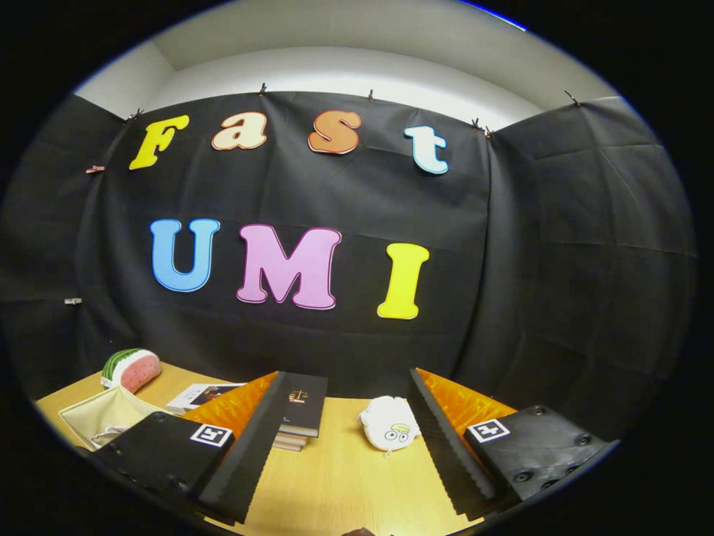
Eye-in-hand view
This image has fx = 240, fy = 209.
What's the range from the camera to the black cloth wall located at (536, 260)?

Around 751 millimeters

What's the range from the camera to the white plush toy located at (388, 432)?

Around 435 millimeters

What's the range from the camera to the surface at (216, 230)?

Around 759 millimeters

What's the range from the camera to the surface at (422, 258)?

Around 897 millimeters

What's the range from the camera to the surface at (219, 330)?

Around 783 millimeters

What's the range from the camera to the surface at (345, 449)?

Around 435 millimeters

